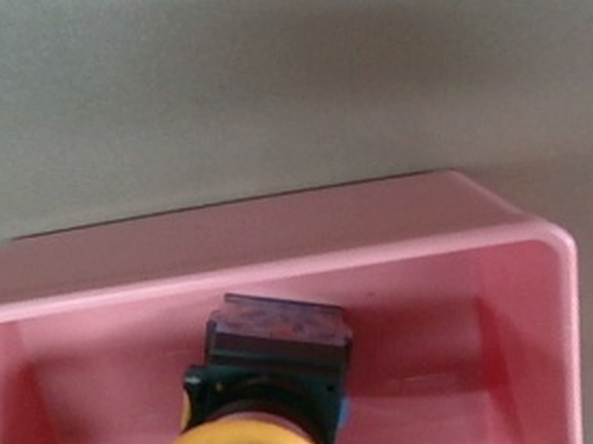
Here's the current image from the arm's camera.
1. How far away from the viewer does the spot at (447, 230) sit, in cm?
15.3 cm
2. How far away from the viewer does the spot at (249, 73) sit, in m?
0.210 m
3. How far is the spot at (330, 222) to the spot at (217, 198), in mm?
52 mm
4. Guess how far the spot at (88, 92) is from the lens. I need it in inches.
8.3 in
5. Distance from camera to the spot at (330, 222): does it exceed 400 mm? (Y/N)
N
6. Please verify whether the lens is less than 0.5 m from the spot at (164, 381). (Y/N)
Y
